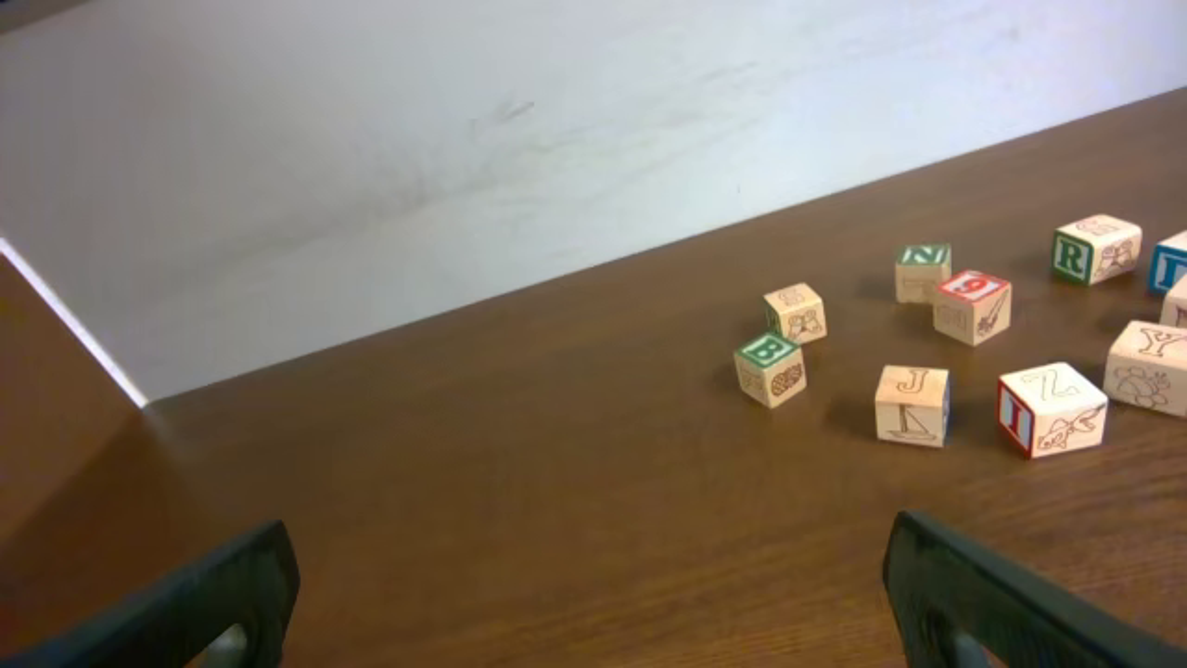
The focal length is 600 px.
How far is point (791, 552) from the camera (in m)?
0.281
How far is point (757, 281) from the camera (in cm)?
50.7
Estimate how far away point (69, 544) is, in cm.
47.8
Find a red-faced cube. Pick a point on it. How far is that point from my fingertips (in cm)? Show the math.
Where the fingertips would meet: pixel (589, 548), depth ≈ 9.5 cm
Red-faced cube: pixel (970, 305), depth ≈ 34.9 cm
Ahead = object depth - fingertip depth = 34.9 - 9.5 = 25.4 cm
Right of the fingertips ≈ 22.0 cm
Down from the fingertips ≈ -5.1 cm
Total distance = sqrt(ahead^2 + right^2 + down^2) = sqrt(25.4^2 + 22.0^2 + (-5.1)^2) = 34.0 cm
